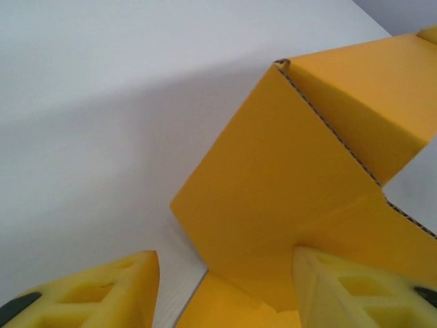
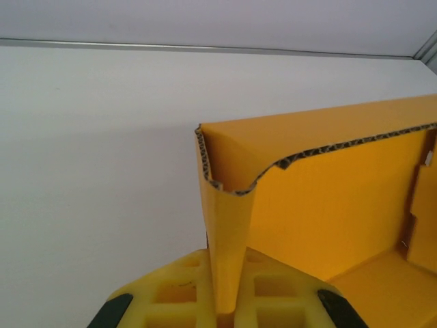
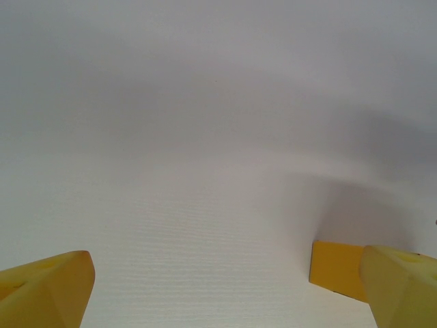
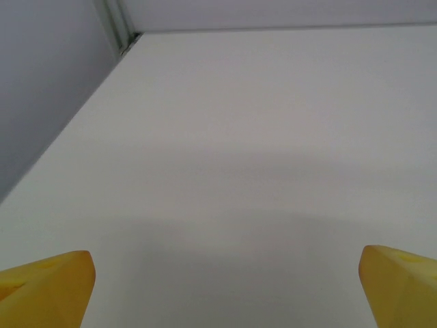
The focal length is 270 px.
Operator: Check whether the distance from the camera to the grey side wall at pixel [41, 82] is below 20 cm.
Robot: nope
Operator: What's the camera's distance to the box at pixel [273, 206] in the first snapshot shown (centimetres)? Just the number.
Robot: 9
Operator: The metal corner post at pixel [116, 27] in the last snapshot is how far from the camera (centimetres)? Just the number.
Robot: 43
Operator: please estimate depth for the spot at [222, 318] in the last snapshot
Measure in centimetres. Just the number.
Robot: 15
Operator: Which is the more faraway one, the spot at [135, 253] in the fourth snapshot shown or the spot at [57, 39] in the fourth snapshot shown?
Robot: spot at [57, 39] in the fourth snapshot shown
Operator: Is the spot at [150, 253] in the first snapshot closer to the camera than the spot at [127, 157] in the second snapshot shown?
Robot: yep
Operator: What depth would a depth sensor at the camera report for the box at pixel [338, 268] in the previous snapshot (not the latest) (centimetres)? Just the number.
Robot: 24
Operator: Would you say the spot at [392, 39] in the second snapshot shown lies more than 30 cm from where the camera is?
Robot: yep
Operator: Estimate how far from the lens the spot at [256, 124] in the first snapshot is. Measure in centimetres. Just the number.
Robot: 8
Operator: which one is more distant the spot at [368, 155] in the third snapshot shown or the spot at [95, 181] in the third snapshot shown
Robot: spot at [368, 155] in the third snapshot shown
